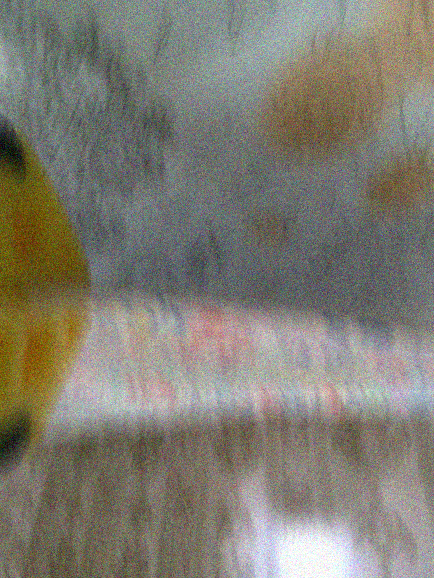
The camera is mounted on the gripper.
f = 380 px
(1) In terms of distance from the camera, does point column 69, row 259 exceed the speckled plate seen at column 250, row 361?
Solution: Nope.
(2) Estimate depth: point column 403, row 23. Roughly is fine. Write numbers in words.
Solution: Eight centimetres.
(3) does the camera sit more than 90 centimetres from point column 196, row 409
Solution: Nope.
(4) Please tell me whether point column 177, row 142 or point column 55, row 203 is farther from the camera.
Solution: Point column 177, row 142.
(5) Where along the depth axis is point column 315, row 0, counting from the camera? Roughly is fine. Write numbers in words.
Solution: Eight centimetres.
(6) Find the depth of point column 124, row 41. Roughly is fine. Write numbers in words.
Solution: Nine centimetres.
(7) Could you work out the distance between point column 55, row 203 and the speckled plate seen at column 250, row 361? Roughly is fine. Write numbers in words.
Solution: Ten centimetres.
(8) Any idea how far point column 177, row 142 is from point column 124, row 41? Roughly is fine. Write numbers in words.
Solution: Three centimetres.
